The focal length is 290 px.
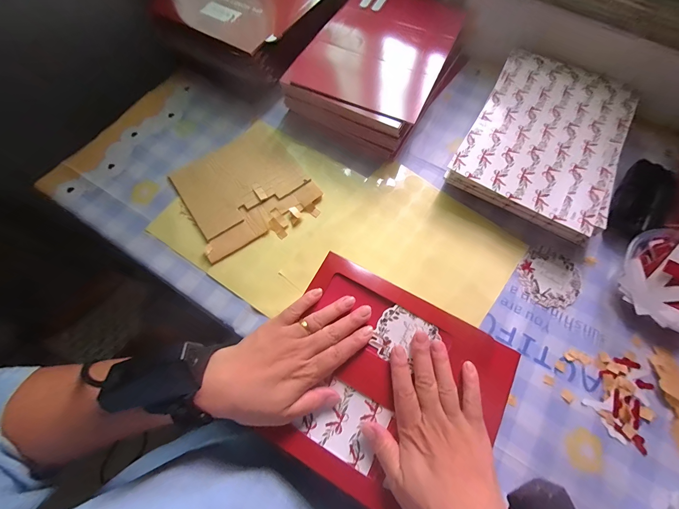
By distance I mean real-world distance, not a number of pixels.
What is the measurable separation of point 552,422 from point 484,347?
91 millimetres

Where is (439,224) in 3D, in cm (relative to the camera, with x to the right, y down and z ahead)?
(12.7, -3.9, 37.5)

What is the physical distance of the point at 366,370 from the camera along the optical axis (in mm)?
304

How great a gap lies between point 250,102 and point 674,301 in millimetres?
579

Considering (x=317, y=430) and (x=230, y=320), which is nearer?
(x=317, y=430)

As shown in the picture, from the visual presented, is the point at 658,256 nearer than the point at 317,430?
No

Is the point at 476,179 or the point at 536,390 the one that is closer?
the point at 536,390

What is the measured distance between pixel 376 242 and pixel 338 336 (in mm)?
128

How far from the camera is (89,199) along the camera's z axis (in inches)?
14.95

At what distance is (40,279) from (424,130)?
3.364 feet

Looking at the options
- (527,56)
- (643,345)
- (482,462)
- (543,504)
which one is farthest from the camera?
(527,56)

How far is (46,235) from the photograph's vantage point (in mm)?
717

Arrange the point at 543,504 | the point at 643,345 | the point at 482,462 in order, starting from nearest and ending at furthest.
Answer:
the point at 543,504, the point at 482,462, the point at 643,345

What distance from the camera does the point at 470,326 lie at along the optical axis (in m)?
0.32

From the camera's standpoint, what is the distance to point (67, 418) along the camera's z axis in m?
0.23

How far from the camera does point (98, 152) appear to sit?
0.41 m

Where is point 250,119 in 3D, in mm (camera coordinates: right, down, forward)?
(-132, -202, 438)

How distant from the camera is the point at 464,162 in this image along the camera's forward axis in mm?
364

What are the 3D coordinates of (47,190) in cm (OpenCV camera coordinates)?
(-37.8, -8.2, 38.0)

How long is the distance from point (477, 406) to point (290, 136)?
0.40 meters

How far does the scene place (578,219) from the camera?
0.34 metres

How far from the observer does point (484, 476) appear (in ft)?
0.77

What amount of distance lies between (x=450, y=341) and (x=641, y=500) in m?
0.21
